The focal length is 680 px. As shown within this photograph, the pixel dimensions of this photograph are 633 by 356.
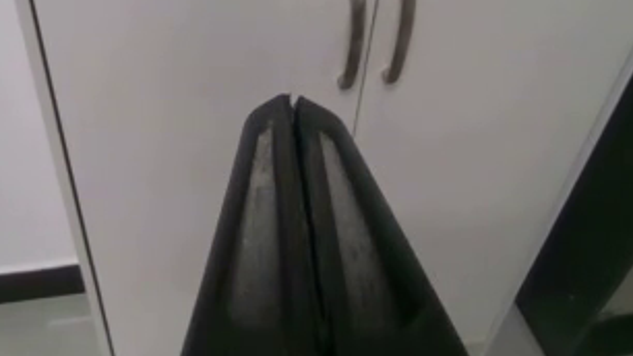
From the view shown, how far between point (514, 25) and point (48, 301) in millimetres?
893

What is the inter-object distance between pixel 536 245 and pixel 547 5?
356 mm

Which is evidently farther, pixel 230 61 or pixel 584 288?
pixel 584 288

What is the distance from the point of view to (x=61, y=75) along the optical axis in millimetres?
478

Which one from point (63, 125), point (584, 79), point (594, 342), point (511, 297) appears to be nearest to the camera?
point (63, 125)

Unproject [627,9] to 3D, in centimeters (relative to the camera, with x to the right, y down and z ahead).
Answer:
(26.6, -14.6, 60.6)

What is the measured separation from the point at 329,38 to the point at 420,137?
0.533 ft

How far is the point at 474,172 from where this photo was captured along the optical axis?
0.71 metres

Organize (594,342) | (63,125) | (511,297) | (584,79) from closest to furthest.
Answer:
(63,125) < (584,79) < (511,297) < (594,342)

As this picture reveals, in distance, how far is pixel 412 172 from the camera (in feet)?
2.26

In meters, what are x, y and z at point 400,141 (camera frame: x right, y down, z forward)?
(0.077, -0.035, 0.649)

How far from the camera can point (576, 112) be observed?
0.69 m

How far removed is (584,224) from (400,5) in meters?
0.58

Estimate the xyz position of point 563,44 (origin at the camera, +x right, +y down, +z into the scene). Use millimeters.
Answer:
(215, -118, 615)

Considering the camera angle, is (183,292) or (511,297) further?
(511,297)

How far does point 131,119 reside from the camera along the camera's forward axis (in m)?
0.53

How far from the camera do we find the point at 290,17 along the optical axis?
511 mm

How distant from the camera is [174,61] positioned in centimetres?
50.4

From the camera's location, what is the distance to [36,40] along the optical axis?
44.6 cm

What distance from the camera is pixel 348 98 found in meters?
0.59

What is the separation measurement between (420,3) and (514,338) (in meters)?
0.83

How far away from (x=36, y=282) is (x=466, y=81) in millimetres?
811

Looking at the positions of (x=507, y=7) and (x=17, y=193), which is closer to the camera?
(x=507, y=7)
